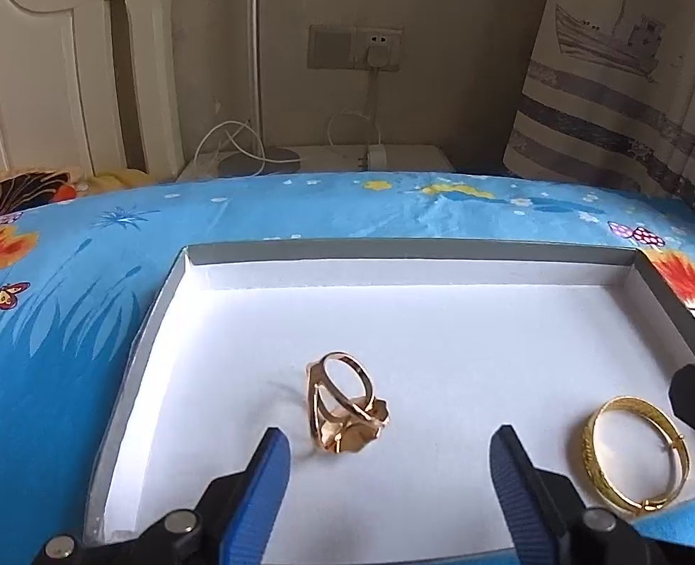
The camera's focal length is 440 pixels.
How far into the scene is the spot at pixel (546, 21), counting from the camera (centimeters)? 53.6 cm.
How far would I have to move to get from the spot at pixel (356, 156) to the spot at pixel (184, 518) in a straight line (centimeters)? 77.8 cm.
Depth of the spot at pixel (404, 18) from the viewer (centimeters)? 71.8 cm.
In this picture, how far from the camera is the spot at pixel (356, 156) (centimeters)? 79.7 cm.
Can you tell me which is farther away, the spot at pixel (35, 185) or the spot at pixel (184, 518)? The spot at pixel (35, 185).
